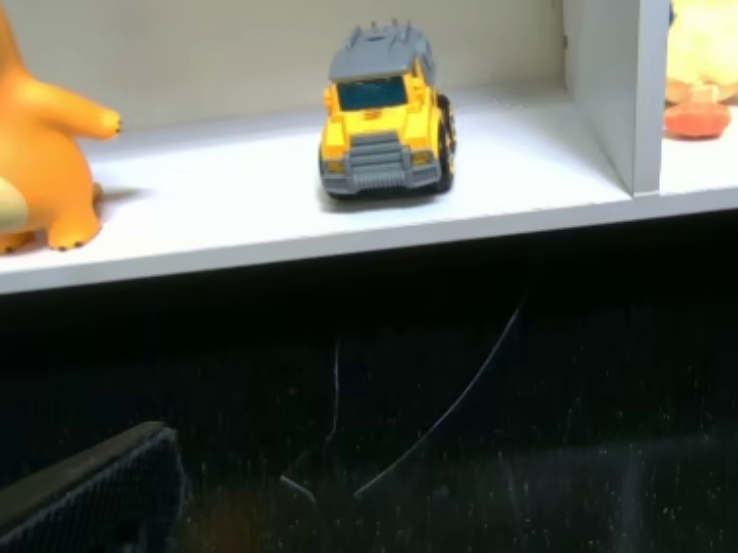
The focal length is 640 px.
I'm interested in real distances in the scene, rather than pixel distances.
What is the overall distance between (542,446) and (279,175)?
207 mm

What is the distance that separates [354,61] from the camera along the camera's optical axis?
30.4 centimetres

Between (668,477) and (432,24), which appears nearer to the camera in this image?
(668,477)

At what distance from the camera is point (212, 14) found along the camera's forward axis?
1.454ft

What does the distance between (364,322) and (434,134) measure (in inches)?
5.75

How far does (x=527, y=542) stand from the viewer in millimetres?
250

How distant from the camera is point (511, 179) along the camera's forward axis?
315 mm

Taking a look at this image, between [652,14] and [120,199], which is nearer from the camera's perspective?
[652,14]

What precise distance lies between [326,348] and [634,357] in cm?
17.7

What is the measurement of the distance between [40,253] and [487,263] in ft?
0.856

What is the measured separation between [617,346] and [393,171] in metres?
0.157

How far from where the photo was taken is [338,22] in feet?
1.433

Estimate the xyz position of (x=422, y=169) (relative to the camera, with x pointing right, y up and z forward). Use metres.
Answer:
(0.026, 0.049, 0.293)

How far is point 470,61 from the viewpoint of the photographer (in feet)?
1.456

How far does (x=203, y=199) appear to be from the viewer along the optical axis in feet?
1.194

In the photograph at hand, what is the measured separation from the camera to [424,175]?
29.5cm

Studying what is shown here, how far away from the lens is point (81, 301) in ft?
1.589

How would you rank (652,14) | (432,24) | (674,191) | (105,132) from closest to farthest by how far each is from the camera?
1. (652,14)
2. (674,191)
3. (105,132)
4. (432,24)

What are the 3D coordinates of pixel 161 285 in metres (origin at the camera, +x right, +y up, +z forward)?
(-0.147, -0.006, 0.482)

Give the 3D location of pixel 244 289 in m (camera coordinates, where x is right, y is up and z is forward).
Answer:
(-0.085, -0.009, 0.461)

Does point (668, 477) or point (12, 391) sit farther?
point (12, 391)

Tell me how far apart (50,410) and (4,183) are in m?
0.139

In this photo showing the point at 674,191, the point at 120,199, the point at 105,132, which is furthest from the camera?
the point at 120,199
